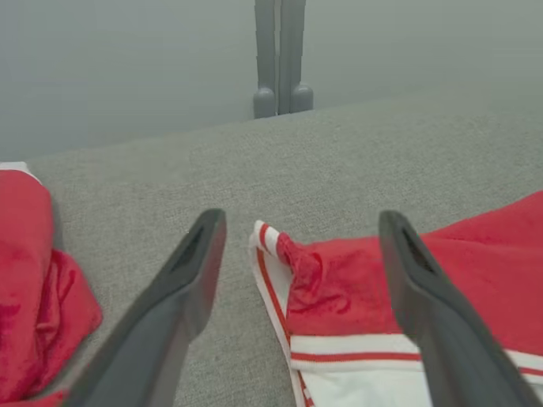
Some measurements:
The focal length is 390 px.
Prompt: What is the true 3D distance from point x=197, y=61 to point x=423, y=314? Answer in centimeters.
Response: 61.7 cm.

Prompt: Need the farther of point x=210, y=133 and point x=197, y=61 from the camera.
Response: Point x=197, y=61.

Prompt: What depth does the camera see point x=423, y=314 at? Answer in centimeters.
Response: 7.6 cm.

